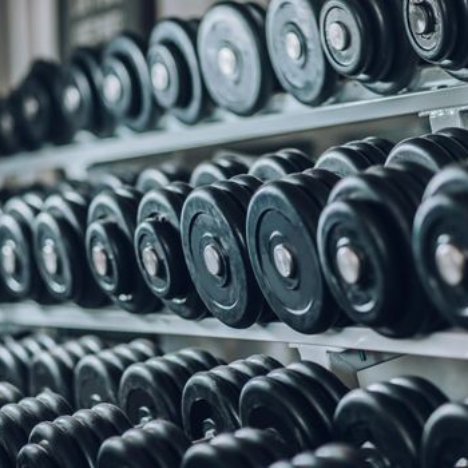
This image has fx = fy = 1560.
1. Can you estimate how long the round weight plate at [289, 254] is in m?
Roughly 0.22 meters
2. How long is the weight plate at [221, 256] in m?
Roughly 0.21 meters
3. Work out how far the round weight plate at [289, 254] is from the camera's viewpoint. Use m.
Roughly 2.18 meters
